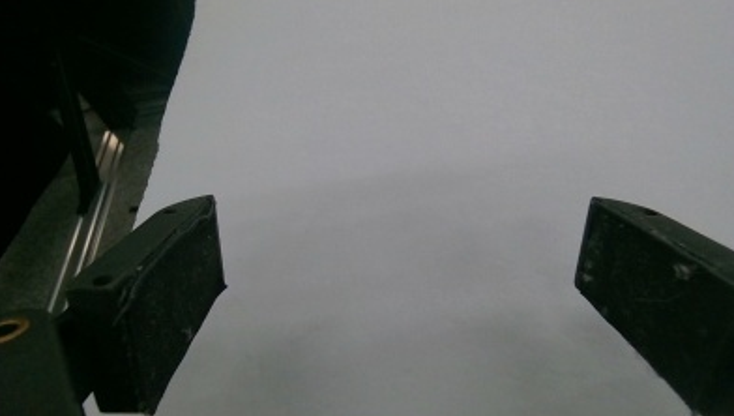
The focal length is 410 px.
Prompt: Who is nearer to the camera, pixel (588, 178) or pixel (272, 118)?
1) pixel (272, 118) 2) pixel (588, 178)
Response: 2)

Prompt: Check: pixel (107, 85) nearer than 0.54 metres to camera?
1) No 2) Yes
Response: 1)

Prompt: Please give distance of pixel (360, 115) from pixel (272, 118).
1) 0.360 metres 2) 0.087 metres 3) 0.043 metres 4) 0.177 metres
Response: 3)

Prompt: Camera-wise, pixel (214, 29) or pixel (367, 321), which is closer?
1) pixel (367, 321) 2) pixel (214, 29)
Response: 1)

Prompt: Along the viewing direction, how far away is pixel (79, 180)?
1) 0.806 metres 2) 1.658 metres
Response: 1)

